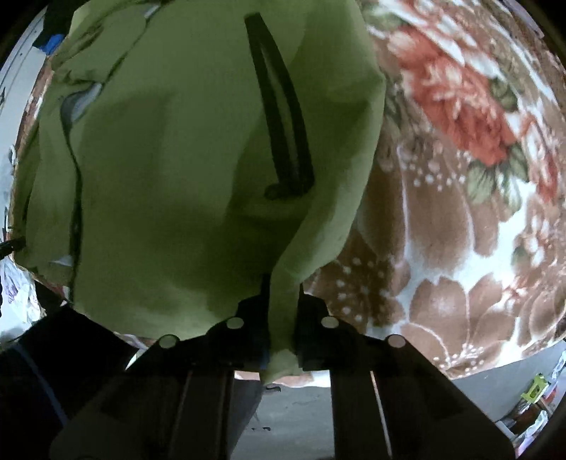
Tell which is farther away: pixel (113,252) or the plush floral blanket at (460,212).
pixel (113,252)

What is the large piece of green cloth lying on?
a floral blanket

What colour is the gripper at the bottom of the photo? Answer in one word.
black

What's the camera's distance to pixel (100,212), in cm? Round it.
16

For this image, determine the depth of pixel (288,95). Measure in cm. Round it.
13

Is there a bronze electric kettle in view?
No, there is no kettle in view.

